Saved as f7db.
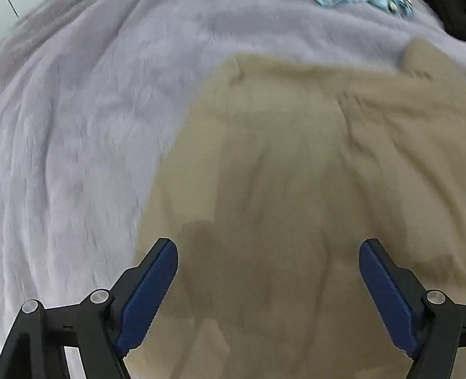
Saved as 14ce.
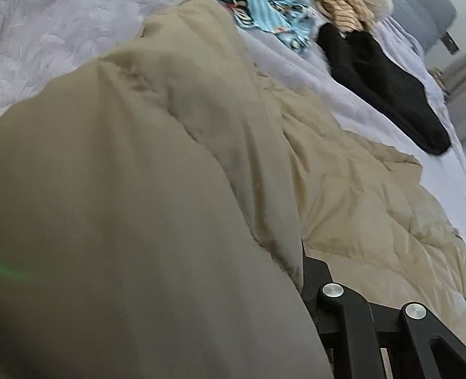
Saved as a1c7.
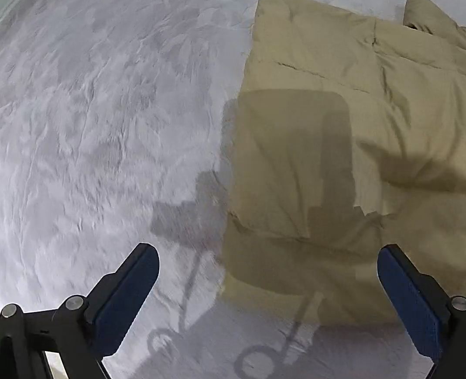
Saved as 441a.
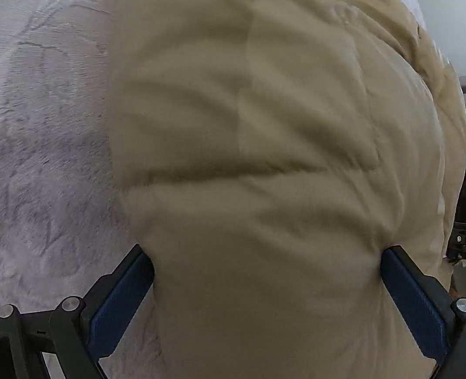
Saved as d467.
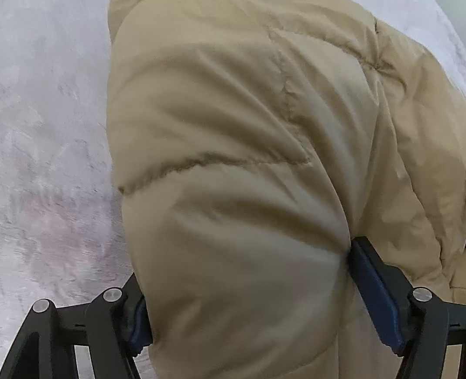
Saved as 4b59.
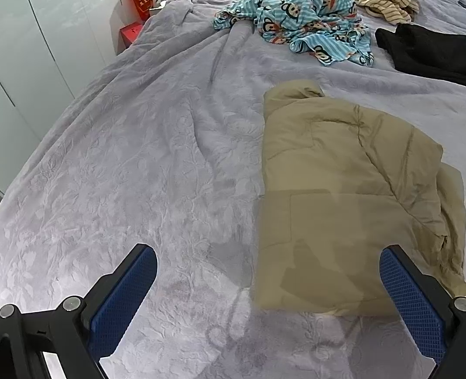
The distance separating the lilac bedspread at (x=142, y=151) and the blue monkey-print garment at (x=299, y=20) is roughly 58.2 cm.
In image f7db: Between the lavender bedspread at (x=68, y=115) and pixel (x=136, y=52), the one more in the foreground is the lavender bedspread at (x=68, y=115).
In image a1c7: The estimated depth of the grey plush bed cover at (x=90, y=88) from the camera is 27.0 cm.
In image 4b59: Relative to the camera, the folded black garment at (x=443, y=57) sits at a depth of 57.3 cm.
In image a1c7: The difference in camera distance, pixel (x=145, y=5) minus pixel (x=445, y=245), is 11.8 cm.
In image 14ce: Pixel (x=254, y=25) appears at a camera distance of 40.3 cm.
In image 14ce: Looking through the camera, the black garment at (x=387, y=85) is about 51.2 cm away.
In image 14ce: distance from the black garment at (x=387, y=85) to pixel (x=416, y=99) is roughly 18.3 cm
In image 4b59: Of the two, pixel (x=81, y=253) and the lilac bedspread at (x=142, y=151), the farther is the lilac bedspread at (x=142, y=151).
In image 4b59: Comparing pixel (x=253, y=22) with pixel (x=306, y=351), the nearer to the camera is pixel (x=306, y=351).
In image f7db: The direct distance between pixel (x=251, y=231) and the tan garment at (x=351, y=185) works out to 7.2 cm.
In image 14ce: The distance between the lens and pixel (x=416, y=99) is 60.0 cm.
